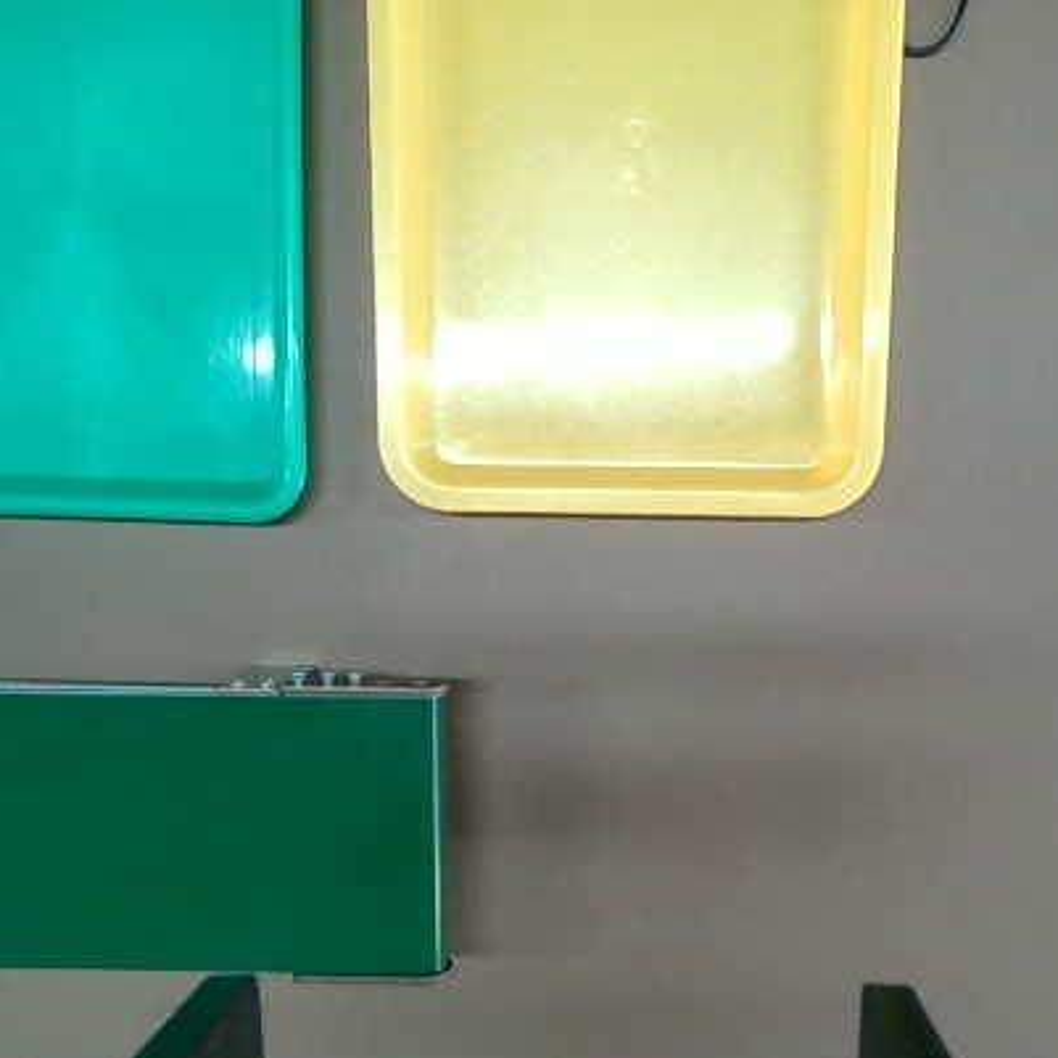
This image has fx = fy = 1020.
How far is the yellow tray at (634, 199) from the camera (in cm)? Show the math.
True size ≈ 26.3 cm
Opposite edges: (375, 258), (890, 258)
Apparent size = 890 − 375 = 515 px
Depth = focal length × true size ÷ apparent size = 1020 × 26.3 ÷ 515 = 52.1 cm
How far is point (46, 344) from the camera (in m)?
0.547
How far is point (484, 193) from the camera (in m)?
0.536
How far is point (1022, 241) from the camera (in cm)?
54.3
